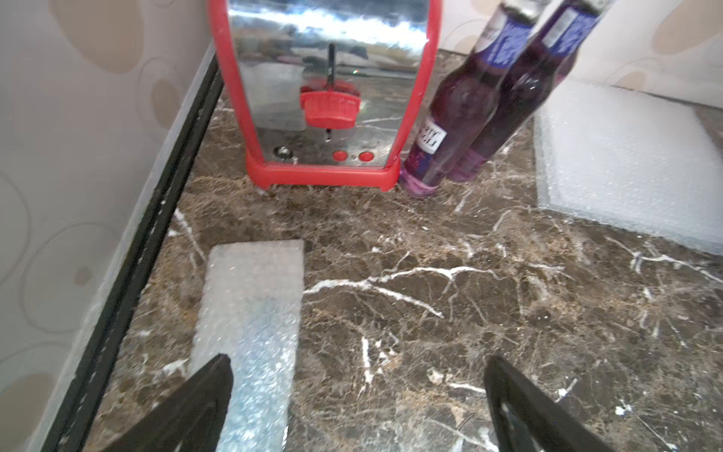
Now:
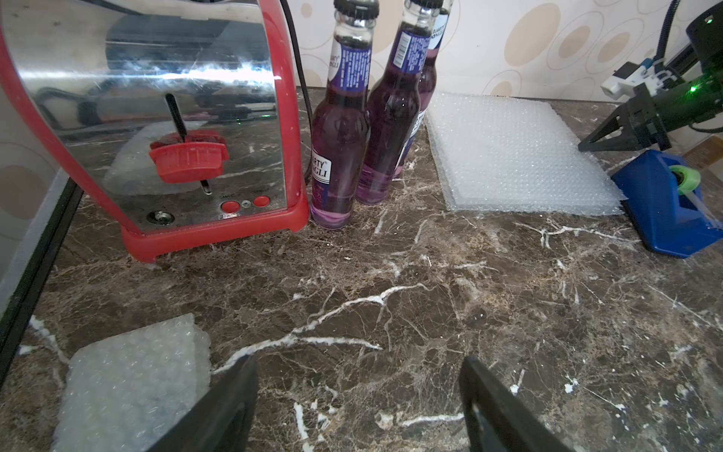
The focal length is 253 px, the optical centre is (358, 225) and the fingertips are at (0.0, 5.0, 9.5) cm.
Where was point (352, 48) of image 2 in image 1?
[517, 22]
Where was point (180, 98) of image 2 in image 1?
[339, 49]
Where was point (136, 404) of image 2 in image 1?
[259, 298]
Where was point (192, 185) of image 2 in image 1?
[318, 130]
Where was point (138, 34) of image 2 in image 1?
out of view
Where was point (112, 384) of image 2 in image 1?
[243, 279]
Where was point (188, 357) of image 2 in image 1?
[296, 275]
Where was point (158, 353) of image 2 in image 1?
[275, 265]
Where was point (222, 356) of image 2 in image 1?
[310, 282]
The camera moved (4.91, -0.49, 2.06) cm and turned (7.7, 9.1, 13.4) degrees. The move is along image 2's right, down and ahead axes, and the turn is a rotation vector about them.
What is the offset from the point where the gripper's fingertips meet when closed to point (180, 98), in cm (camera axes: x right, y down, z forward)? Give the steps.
Match in image 1: (339, 49)
Lens distortion: small
Corrected for the turn = (339, 49) rotated by (-7.7, -9.1, -13.4) degrees = (266, 103)
Shift in x = 266 - 180 = 86 px
Pixels from centre = 266 - 358 = -92 px
Depth = (focal length * move right - pixels from centre * move ahead) / shift = (253 * 4.91 - (-92) * 2.06) / 86 = (1242.23 - (-189.52)) / 86 = 1431.75 / 86 = 16.6 cm
Right of the camera ≈ -11.7 cm
Down from the camera ≈ -7.8 cm
Offset = (right, down, depth) - fingertips = (-11.7, -7.8, 16.6) - (0.0, 5.0, 9.5) = (-11.7, -12.8, 7.1) cm
Between the fingers? no
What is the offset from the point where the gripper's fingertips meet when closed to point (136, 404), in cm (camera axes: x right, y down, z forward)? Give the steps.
Match in image 1: (259, 298)
Lens distortion: small
Corrected for the turn = (259, 298) rotated by (-7.7, -9.1, -13.4) degrees = (229, 373)
Shift in x = 229 - 136 = 93 px
Pixels from centre = 229 - 358 = -129 px
Depth = (focal length * move right - pixels from centre * move ahead) / shift = (253 * 4.91 - (-129) * 2.06) / 93 = (1242.23 - (-265.74)) / 93 = 1507.97 / 93 = 16.2 cm
Right of the camera ≈ -14.3 cm
Down from the camera ≈ 10.7 cm
Offset = (right, down, depth) - fingertips = (-14.3, 10.7, 16.2) - (0.0, 5.0, 9.5) = (-14.3, 5.7, 6.7) cm
Between the fingers? no
